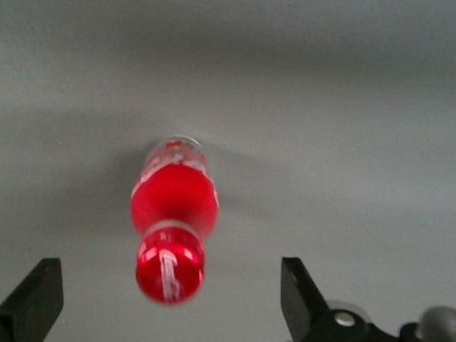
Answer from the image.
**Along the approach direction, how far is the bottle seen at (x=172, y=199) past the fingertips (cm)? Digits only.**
2.8

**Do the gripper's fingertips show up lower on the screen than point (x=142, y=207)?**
yes

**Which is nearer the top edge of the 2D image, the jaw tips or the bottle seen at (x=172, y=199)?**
the bottle seen at (x=172, y=199)

